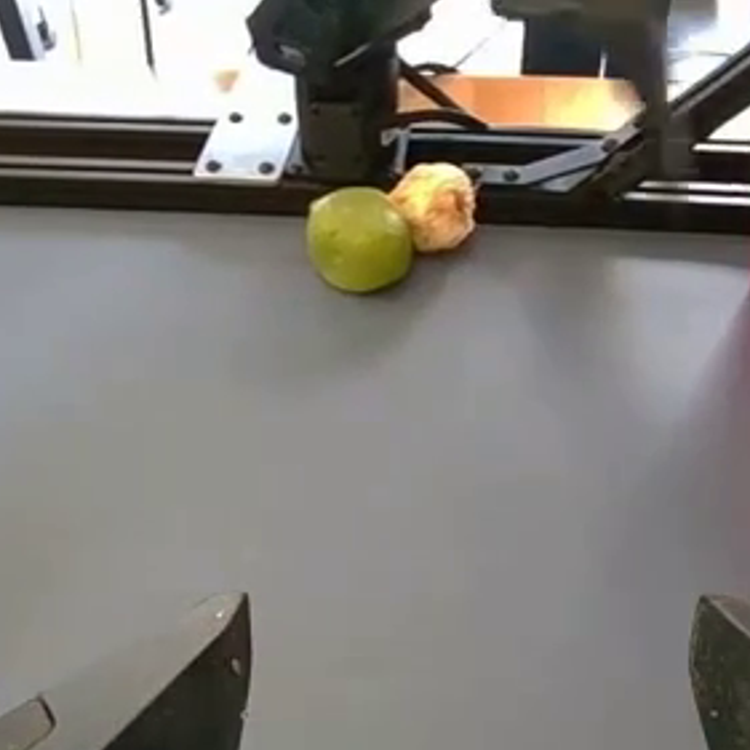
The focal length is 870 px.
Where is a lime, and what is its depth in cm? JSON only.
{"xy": [356, 241], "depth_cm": 42.6}
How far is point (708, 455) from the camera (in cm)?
37.3
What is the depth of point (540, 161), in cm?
50.5
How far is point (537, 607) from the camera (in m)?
0.326
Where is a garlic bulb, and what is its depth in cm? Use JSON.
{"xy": [433, 201], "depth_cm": 43.9}
